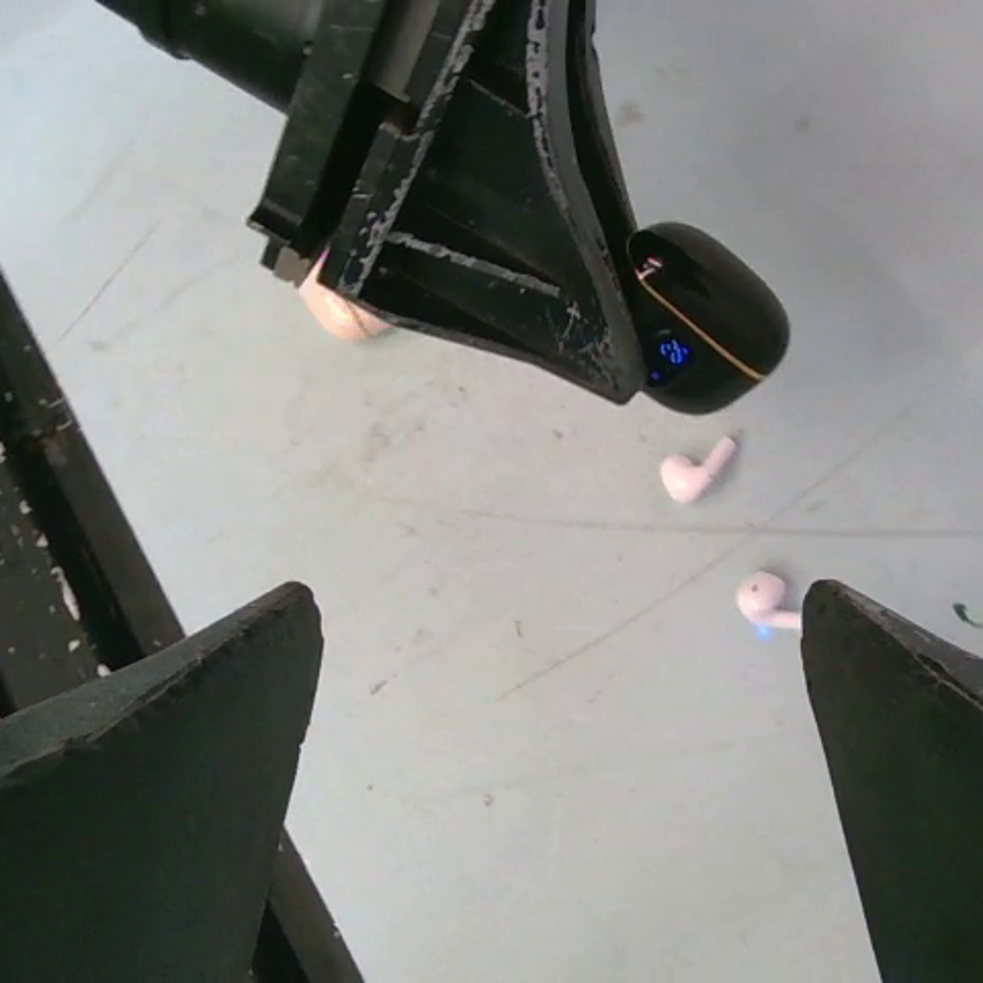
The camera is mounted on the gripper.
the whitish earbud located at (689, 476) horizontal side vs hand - right
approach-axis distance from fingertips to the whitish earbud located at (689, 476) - 128mm
